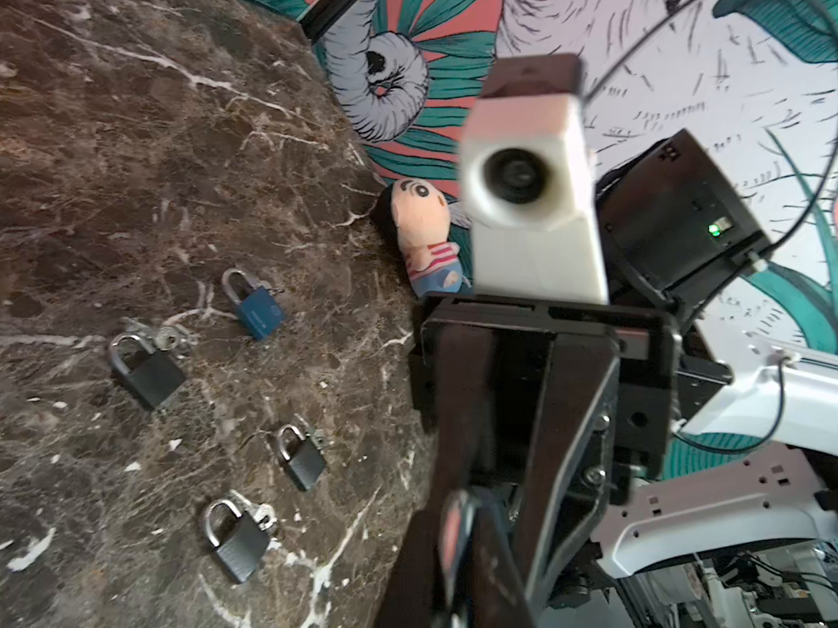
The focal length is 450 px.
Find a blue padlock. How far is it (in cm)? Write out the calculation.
Location: (257, 310)
Opposite edges: (229, 269), (272, 332)
Apparent span = √((272 - 229)² + (332 - 269)²) = 76 px
Real span ≈ 6.8 cm
Depth = focal length × real span / apparent span = 450 × 6.8 / 76 = 40.3 cm
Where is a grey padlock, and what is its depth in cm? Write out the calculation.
Location: (244, 547)
Opposite edges: (204, 510), (258, 565)
Apparent span = √((258 - 204)² + (565 - 510)²) = 77 px
Real span ≈ 5.2 cm
Depth = focal length × real span / apparent span = 450 × 5.2 / 77 = 30.4 cm
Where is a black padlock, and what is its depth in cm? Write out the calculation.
Location: (154, 380)
Opposite edges: (114, 338), (170, 395)
Apparent span = √((170 - 114)² + (395 - 338)²) = 80 px
Real span ≈ 5.2 cm
Depth = focal length × real span / apparent span = 450 × 5.2 / 80 = 29.2 cm
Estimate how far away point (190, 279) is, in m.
0.376
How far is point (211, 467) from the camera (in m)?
0.326
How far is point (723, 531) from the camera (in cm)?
38.6
